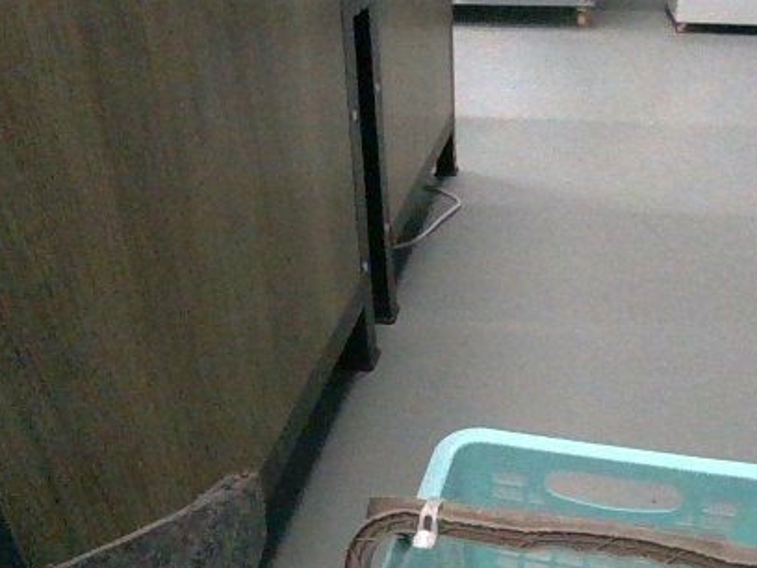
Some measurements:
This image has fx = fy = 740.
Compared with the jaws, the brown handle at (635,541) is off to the right.
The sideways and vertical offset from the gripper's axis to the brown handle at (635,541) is 6.6 centimeters right and 20.2 centimeters down.
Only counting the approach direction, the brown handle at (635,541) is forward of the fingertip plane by 18.9 centimeters.
